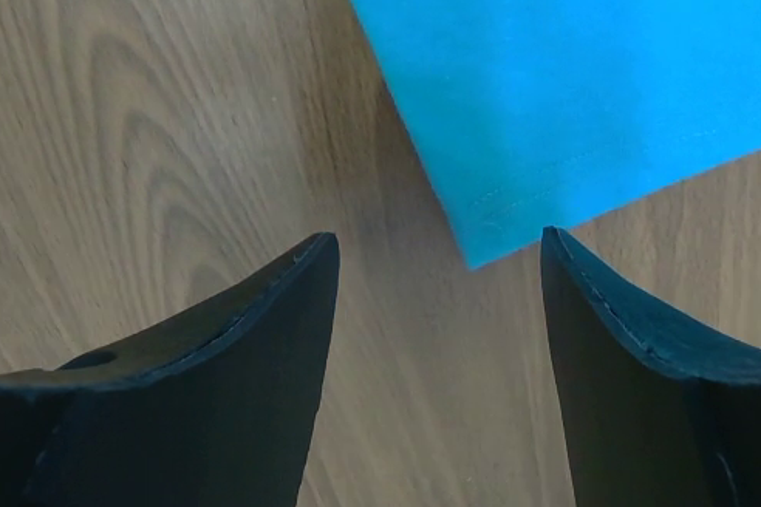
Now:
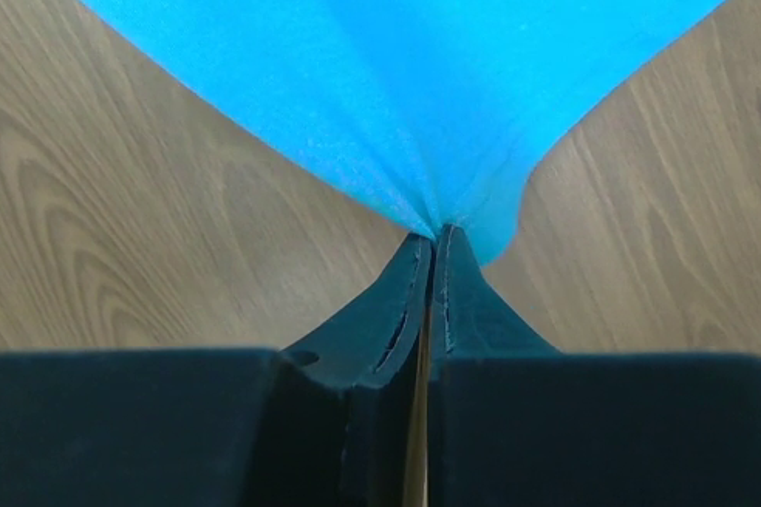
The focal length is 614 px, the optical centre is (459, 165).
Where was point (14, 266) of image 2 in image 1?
[24, 109]
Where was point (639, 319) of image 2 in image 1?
out of view
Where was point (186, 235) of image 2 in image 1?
[303, 127]
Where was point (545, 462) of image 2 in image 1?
on the gripper
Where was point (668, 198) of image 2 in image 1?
out of view
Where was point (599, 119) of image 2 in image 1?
out of view
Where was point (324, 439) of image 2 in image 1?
on the gripper
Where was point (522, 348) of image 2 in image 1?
on the gripper
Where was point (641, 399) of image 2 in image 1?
on the gripper
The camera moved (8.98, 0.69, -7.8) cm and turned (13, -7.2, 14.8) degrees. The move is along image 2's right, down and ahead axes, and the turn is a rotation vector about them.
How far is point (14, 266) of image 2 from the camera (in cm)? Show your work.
Match in image 1: (24, 109)
Lens distortion: small
Corrected for the turn = (24, 109) rotated by (-13, 7.2, -14.8) degrees = (139, 345)
Parallax in x = 139 - 14 = 125 px
Pixels from centre = 139 - 459 = -320 px
Depth = (focal length * move right - pixels from centre * move ahead) / parallax = (614 * 8.98 - (-320) * (-7.8)) / 125 = (5513.72 - 2496) / 125 = 3017.72 / 125 = 24.1 cm
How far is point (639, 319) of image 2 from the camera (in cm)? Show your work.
Match in image 1: out of view, so can't triangulate
Estimated depth ≈ 25.8 cm
